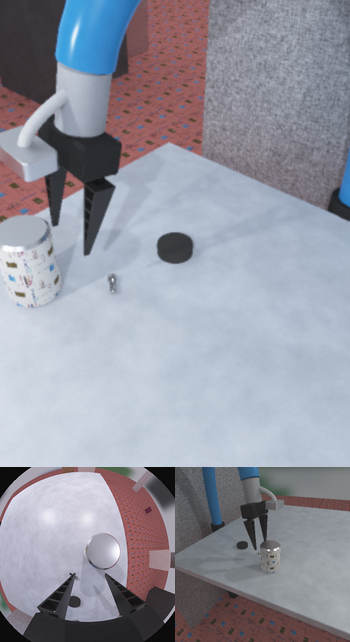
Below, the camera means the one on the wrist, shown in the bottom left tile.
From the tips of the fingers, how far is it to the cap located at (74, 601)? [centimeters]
15.8cm
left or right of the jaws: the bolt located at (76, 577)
left
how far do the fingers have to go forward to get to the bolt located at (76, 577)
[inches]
2.1in
